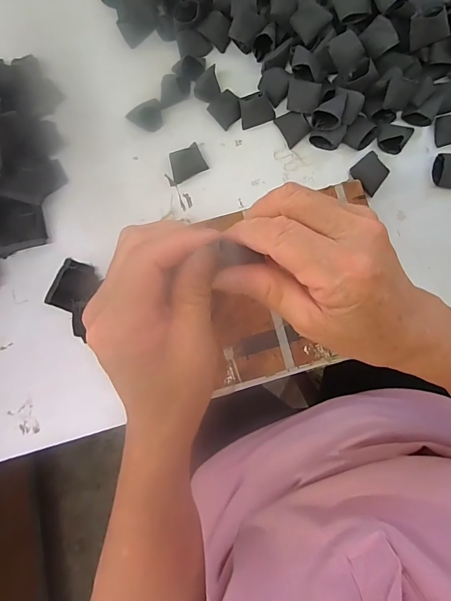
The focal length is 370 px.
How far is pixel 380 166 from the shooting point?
39.4 cm

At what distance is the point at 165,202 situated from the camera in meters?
0.432

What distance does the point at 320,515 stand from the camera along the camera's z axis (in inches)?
11.69

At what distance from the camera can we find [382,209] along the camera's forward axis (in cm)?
40.8

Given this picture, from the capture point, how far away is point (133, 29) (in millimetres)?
439

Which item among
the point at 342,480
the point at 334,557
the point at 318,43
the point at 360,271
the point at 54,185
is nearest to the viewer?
the point at 360,271

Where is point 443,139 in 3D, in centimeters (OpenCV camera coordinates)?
(25.8, -19.2, 39.9)

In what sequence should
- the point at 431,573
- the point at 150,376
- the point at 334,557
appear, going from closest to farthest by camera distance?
the point at 150,376 → the point at 431,573 → the point at 334,557

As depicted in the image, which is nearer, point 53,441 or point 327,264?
point 327,264

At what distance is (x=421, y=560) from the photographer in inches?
9.31

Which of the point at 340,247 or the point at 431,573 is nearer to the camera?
the point at 340,247

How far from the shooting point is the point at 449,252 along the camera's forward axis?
1.319 ft

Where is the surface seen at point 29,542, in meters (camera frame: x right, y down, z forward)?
(-0.449, 0.541, 1.022)

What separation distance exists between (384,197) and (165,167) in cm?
26.0

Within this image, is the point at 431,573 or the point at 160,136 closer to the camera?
the point at 431,573

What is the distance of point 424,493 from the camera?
27.5cm

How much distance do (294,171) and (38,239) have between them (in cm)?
30.3

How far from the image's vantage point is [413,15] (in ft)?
1.142

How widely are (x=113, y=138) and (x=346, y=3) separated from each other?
0.316 metres

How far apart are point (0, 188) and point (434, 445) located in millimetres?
487

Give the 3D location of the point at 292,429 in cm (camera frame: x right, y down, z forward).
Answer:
(7.3, 12.8, 42.0)

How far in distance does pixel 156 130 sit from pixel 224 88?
9.9 cm
